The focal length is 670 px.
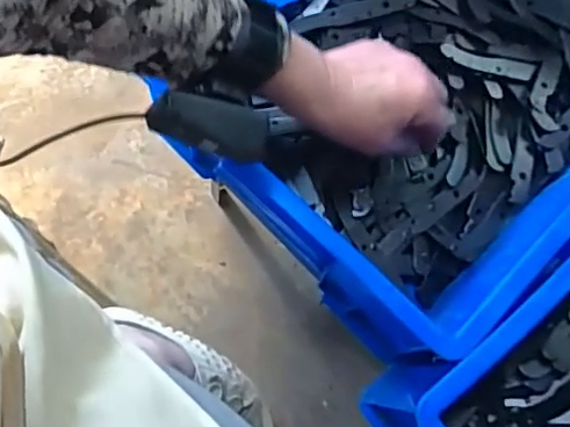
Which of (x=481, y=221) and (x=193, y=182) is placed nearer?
(x=481, y=221)

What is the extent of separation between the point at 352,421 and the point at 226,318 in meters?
0.274

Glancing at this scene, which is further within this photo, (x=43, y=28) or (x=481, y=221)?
(x=481, y=221)

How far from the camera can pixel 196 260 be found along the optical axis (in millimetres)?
1225

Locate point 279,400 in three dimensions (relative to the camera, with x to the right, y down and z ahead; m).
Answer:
(-0.017, 0.329, 1.212)

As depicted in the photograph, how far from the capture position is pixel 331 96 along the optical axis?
1.408 ft

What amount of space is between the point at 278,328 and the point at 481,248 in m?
0.697

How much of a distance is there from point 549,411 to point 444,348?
5.02 inches

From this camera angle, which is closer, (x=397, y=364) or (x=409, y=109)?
(x=409, y=109)

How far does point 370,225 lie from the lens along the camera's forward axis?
1.843 ft

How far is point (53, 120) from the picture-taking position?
124.8 centimetres

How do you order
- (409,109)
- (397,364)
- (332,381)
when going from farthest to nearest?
(332,381), (397,364), (409,109)

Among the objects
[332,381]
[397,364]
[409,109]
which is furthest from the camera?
[332,381]

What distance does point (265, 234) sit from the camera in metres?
1.236

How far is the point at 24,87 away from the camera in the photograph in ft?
4.079

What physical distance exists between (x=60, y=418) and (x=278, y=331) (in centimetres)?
89.3

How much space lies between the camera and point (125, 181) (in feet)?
4.052

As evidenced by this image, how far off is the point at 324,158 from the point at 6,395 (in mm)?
316

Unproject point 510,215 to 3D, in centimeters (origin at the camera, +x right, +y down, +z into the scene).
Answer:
(17.9, -0.1, 57.3)

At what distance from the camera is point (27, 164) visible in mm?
1244

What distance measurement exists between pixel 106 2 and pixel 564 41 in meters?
0.436

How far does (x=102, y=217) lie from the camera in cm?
121.9

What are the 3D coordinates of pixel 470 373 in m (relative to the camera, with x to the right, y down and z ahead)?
(0.110, 0.096, 0.435)
